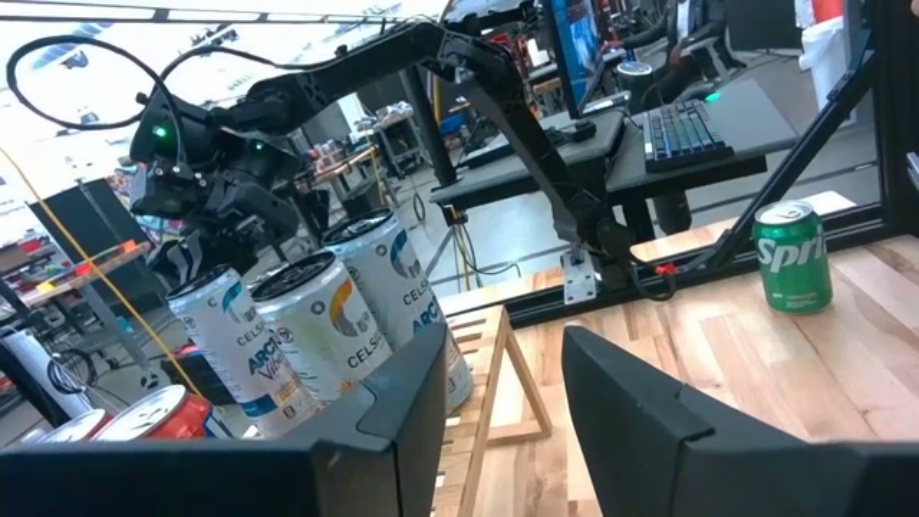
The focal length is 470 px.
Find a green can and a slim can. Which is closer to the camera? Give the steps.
Green can: pixel (790, 239), depth ≈ 50.0 cm
Slim can: pixel (310, 306), depth ≈ 25.7 cm
Depths: 25.7 < 50.0
Closer: slim can
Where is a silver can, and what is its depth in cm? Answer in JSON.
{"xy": [368, 239], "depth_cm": 30.4}
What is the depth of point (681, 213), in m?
1.875
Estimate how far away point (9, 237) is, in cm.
385.2
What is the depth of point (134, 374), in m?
3.485
